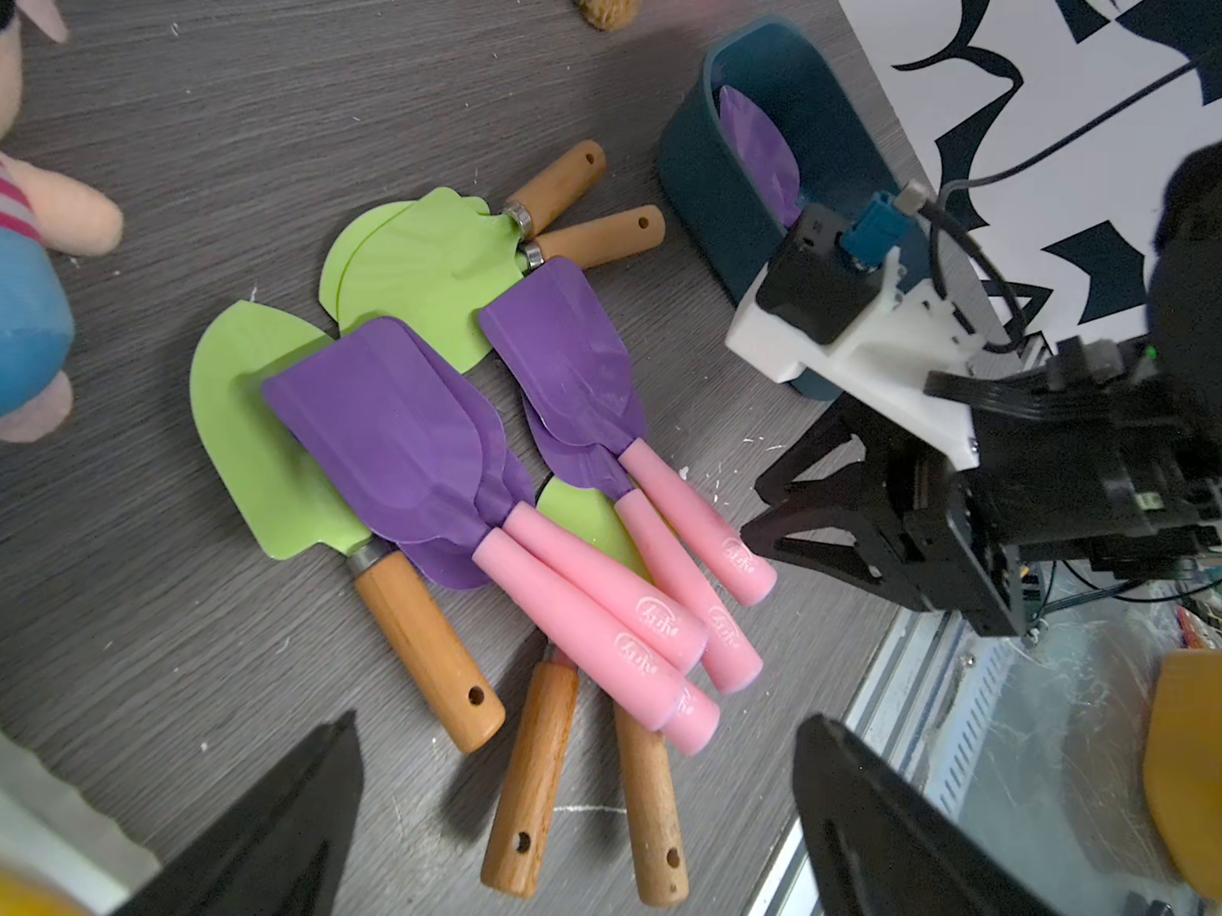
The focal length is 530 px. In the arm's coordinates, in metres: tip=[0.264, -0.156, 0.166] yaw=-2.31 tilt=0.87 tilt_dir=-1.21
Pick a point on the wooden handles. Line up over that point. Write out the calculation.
Wooden handles: pixel (428, 654)
Spot straight below the gripper: (411, 681)
Gap right in the picture: about 0.005 m
Gap up in the picture: about 0.008 m
Picture right, in the arm's axes = (cos(yaw), sin(yaw)) = (cos(-2.31), sin(-2.31)) = (-0.674, -0.739)
Picture up, in the arm's axes = (-sin(yaw), cos(yaw)) = (0.739, -0.674)
Move = gap right * picture right + gap up * picture up = 0.005 * (-0.674, -0.739) + 0.008 * (0.739, -0.674) = (0.003, -0.009) m
New position = tip + move = (0.264, -0.156) + (0.003, -0.009) = (0.267, -0.165) m
Distance to move = sqrt(0.003^2 + (-0.009)^2) = 0.009 m
Lined up already (within 0.02 m)? 0.009 < 0.02, so yes
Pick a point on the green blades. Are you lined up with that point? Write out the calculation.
Green blades: pixel (255, 426)
Spot straight below the gripper: (411, 681)
Gap right in the picture: about -0.065 m
Gap up in the picture: about 0.087 m
Picture right, in the arm's axes = (cos(yaw), sin(yaw)) = (cos(-2.31), sin(-2.31)) = (-0.674, -0.739)
Picture up, in the arm's axes = (-sin(yaw), cos(yaw)) = (0.739, -0.674)
Move = gap right * picture right + gap up * picture up = -0.065 * (-0.674, -0.739) + 0.087 * (0.739, -0.674) = (0.108, -0.011) m
New position = tip + move = (0.264, -0.156) + (0.108, -0.011) = (0.372, -0.167) m
Distance to move = sqrt(0.108^2 + (-0.011)^2) = 0.109 m
Lined up (within 0.02 m)? 0.109 >= 0.02, so no
